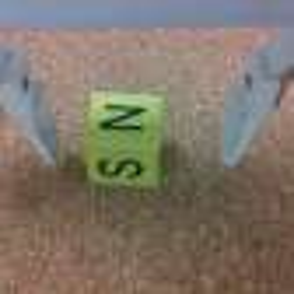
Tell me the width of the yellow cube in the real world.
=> About 34mm, judging by the image.
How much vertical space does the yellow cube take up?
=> It stands 35mm high.
